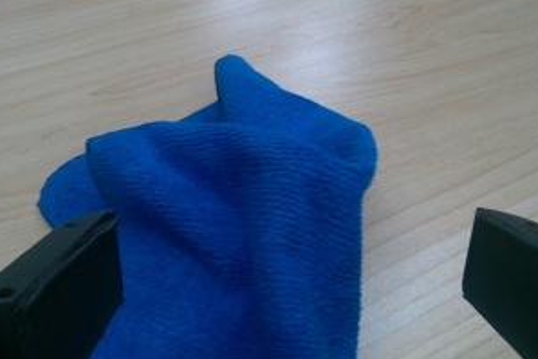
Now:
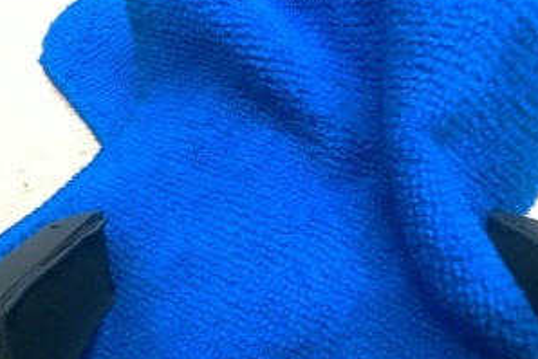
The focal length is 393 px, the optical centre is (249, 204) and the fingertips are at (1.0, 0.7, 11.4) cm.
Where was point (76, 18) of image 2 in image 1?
[65, 176]
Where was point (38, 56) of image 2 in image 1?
[37, 202]
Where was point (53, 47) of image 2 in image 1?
[47, 196]
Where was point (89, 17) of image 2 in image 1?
[73, 175]
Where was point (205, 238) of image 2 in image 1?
[143, 334]
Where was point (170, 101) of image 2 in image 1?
[129, 240]
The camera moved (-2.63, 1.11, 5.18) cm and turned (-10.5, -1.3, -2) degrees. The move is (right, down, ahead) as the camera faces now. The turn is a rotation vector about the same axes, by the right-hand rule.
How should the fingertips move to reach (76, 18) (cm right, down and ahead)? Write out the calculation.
Same point in image 1: (65, 176)
Lens distortion: small
Corrected for the turn = (65, 176) rotated by (10.5, 1.3, 2) degrees = (72, 96)
Disparity in y = 96 − 18 = 78 px
Pixels from centre = 96 − 204 = -108 px
Depth = (focal length × move down − pixels from centre × move ahead) / disparity = (393 × 1.11 − (-108) × 5.18) / 78 = (436.23 − (-559.44)) / 78 = 995.67 / 78 = 12.8 cm
Right of the camera = (x − centre x) × depth / focal length = (76 − 249) × 12.8 / 393 = -5.6 cm
Down from the camera = (y − centre y) × depth / focal length = (18 − 204) × 12.8 / 393 = -6.1 cm
Offset = (right, down, depth) − fingertips = (-5.6, -6.1, 12.8) − (1.0, 0.7, 11.4) = (-6.6, -6.8, 1.4) cm
If I closed now, would that point be between the fingertips? no
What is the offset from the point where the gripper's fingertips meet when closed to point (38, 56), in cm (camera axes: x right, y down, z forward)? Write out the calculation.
Same point in image 1: (37, 202)
Lens distortion: small
Corrected for the turn = (37, 202) rotated by (10.5, 1.3, 2) degrees = (46, 122)
Disparity in y = 122 − 56 = 66 px
Pixels from centre = 122 − 204 = -82 px
Depth = (focal length × move down − pixels from centre × move ahead) / disparity = (393 × 1.11 − (-82) × 5.18) / 66 = (436.23 − (-424.76)) / 66 = 860.99 / 66 = 13.0 cm
Right of the camera = (x − centre x) × depth / focal length = (38 − 249) × 13.0 / 393 = -7.0 cm
Down from the camera = (y − centre y) × depth / focal length = (56 − 204) × 13.0 / 393 = -4.9 cm
Offset = (right, down, depth) − fingertips = (-7.0, -4.9, 13.0) − (1.0, 0.7, 11.4) = (-8.0, -5.6, 1.6) cm
If I closed now, would that point be between the fingertips? no
